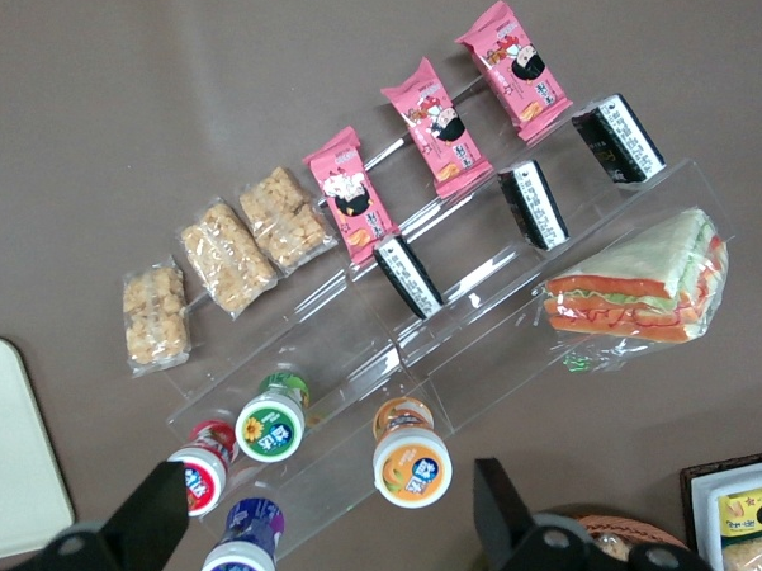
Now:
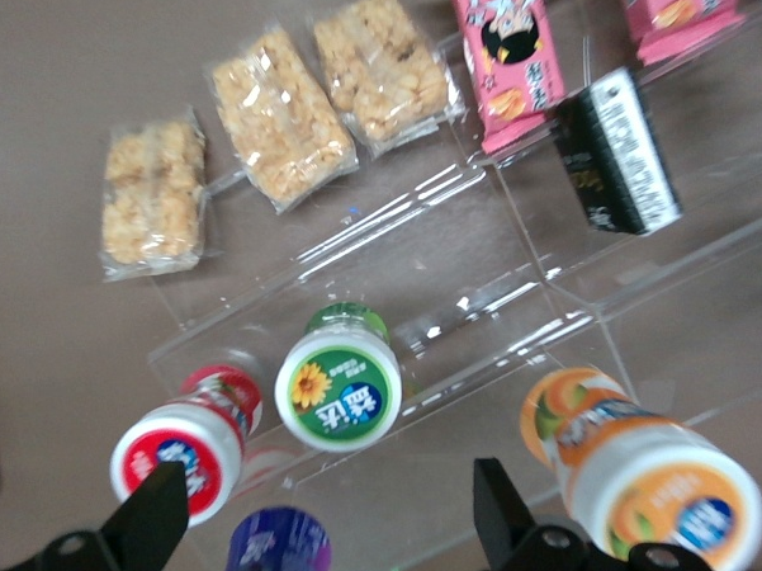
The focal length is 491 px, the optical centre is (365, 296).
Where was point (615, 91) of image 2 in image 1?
[391, 250]
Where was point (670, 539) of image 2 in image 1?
[410, 479]
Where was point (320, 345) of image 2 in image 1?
[254, 407]
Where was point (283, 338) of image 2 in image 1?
[253, 393]
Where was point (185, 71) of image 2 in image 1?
[164, 233]
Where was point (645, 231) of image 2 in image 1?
[426, 317]
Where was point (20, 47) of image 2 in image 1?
[58, 234]
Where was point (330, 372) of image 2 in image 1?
[261, 420]
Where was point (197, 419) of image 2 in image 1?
[197, 455]
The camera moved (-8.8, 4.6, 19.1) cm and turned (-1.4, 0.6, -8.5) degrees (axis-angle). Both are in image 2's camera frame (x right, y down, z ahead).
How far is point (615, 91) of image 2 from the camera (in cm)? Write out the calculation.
In image 1: (391, 250)
Lens distortion: small
Without the rotation = (391, 250) rotated by (1.4, -0.6, 8.5) degrees = (393, 242)
Shift in x = 393 - 615 = -222 px
Pixels from centre = 393 - 365 = 28 px
Depth = (focal length * move right - pixels from centre * move ahead) / shift = (491 * (-8.8) - 28 * 19.1) / (-222) = (-4320.8 - 534.8) / (-222) = -4855.6 / (-222) = 21.9 cm
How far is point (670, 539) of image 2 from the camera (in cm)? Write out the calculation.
In image 1: (410, 479)
Lens distortion: small
Without the rotation = (410, 479) rotated by (1.4, -0.6, 8.5) degrees = (378, 470)
Shift in x = 378 - 670 = -292 px
Pixels from centre = 378 - 365 = 13 px
Depth = (focal length * move right - pixels from centre * move ahead) / shift = (491 * (-8.8) - 13 * 19.1) / (-292) = (-4320.8 - 248.3) / (-292) = -4569.1 / (-292) = 15.6 cm
